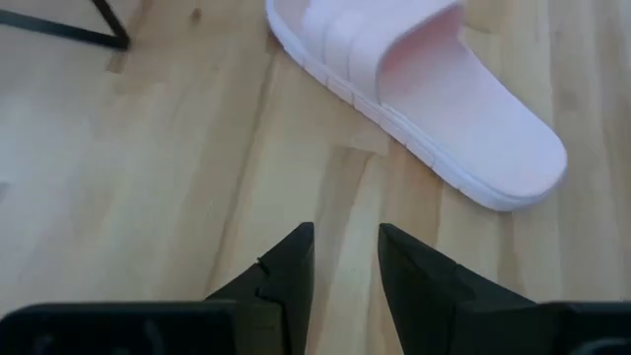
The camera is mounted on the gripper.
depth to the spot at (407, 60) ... 22.7 cm.
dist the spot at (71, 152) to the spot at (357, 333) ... 22.6 cm.
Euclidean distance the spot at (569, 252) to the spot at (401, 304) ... 21.5 cm.
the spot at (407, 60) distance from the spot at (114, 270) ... 23.9 cm.
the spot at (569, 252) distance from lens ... 22.7 cm.
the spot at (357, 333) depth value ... 19.9 cm.
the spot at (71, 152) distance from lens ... 21.7 cm.
